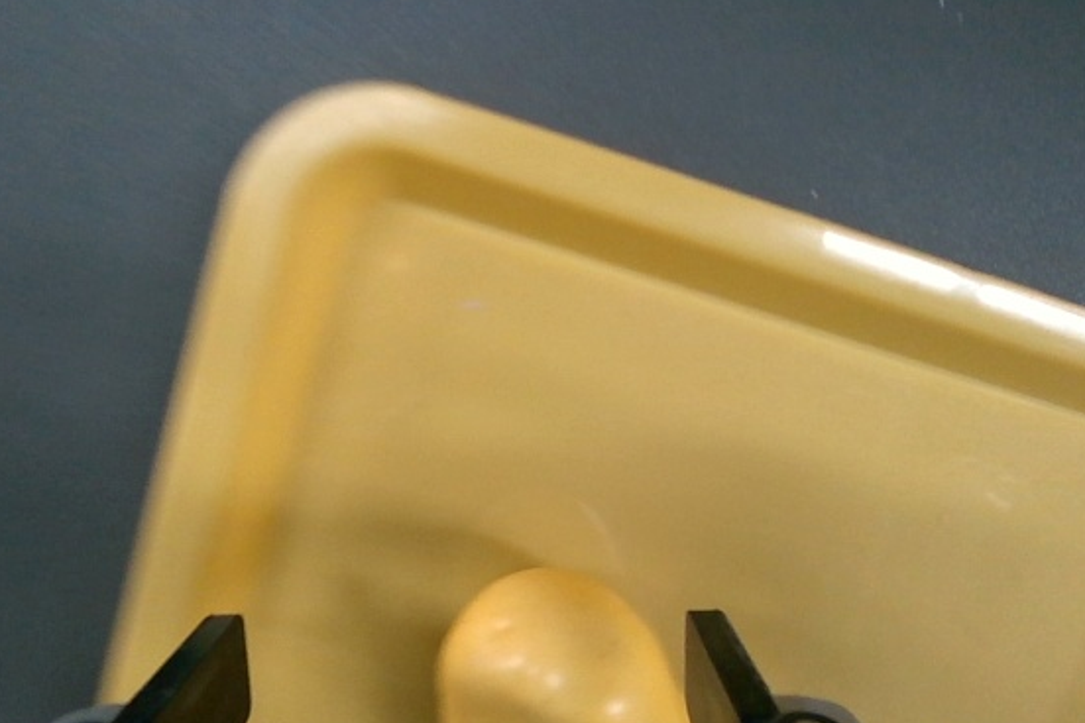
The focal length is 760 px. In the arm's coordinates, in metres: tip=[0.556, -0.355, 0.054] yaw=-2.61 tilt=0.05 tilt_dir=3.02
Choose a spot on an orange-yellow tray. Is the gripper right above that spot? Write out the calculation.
Orange-yellow tray: pixel (474, 388)
Going straight down, the gripper lands at: (471, 609)
Error right in the picture ≈ 0.002 m
Error up in the picture ≈ 0.053 m
Picture right, in the arm's axes = (cos(yaw), sin(yaw)) = (cos(-2.61), sin(-2.61)) = (-0.862, -0.507)
Picture up, in the arm's axes = (-sin(yaw), cos(yaw)) = (0.507, -0.862)
Move = error right × picture right + error up × picture up = 0.002 × (-0.862, -0.507) + 0.053 × (0.507, -0.862) = (0.025, -0.047) m
Target = tip + move = (0.556, -0.355) + (0.025, -0.047) = (0.581, -0.402) m
Length of the move = √(0.025² + (-0.047)²) = 0.053 m
Lined up (within 0.02 m)? 0.053 ≥ 0.02, so no
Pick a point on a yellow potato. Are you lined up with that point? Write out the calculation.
Yellow potato: pixel (559, 690)
Going straight down, the gripper lands at: (471, 609)
Error right in the picture ≈ 0.020 m
Error up in the picture ≈ -0.012 m
Picture right, in the arm's axes = (cos(yaw), sin(yaw)) = (cos(-2.61), sin(-2.61)) = (-0.862, -0.507)
Picture up, in the arm's axes = (-sin(yaw), cos(yaw)) = (0.507, -0.862)
Move = error right × picture right + error up × picture up = 0.020 × (-0.862, -0.507) + (-0.012) × (0.507, -0.862) = (-0.023, 0.000) m
Target = tip + move = (0.556, -0.355) + (-0.023, 0.000) = (0.533, -0.355) m
Length of the move = √((-0.023)² + 0.000²) = 0.023 m
Lined up (within 0.02 m)? 0.023 ≥ 0.02, so no
